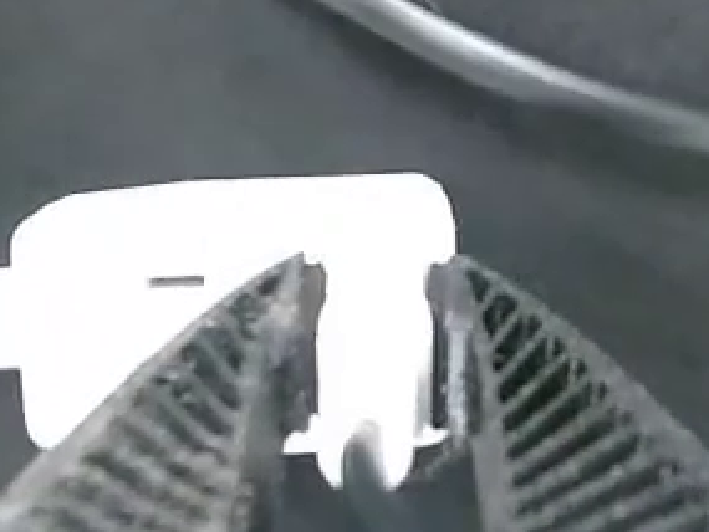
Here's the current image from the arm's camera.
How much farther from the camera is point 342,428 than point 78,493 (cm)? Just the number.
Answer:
3.0
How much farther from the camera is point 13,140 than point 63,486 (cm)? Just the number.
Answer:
4.6
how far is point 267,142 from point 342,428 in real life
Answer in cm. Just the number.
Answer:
3.5
